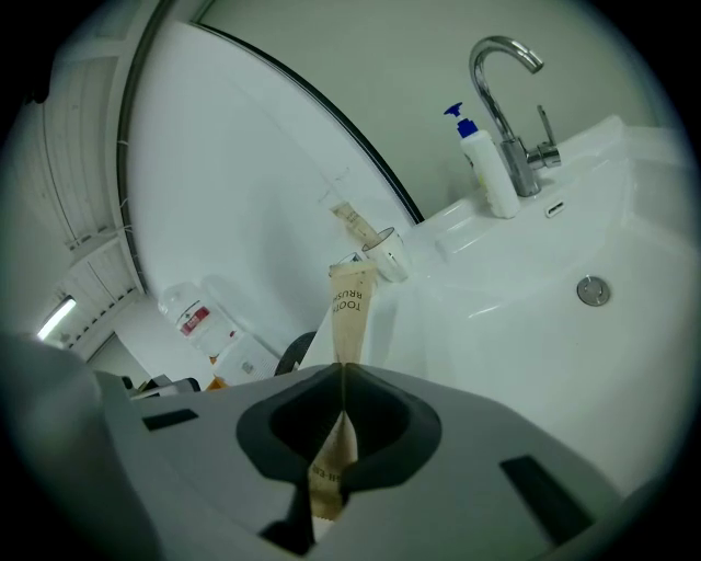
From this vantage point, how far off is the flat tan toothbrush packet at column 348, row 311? 0.123 meters
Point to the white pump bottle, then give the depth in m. column 482, row 152, 0.172 meters
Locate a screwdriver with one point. I don't see any screwdriver in this image.
